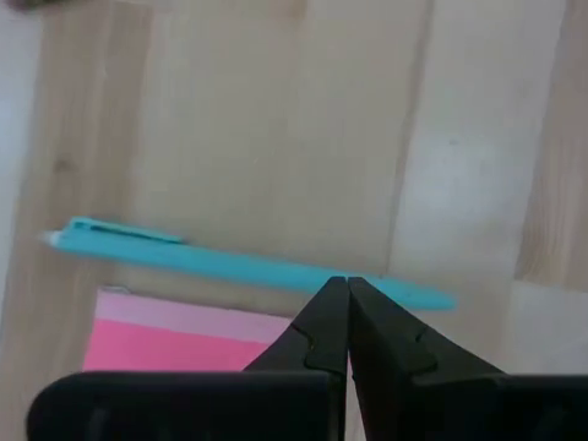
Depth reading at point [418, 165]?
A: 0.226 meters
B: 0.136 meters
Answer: B: 0.136 meters
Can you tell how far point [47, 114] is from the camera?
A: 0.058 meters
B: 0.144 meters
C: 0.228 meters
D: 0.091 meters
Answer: B: 0.144 meters
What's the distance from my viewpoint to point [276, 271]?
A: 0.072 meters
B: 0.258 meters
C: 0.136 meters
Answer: C: 0.136 meters
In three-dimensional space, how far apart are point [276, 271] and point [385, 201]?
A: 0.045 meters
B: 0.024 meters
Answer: A: 0.045 meters
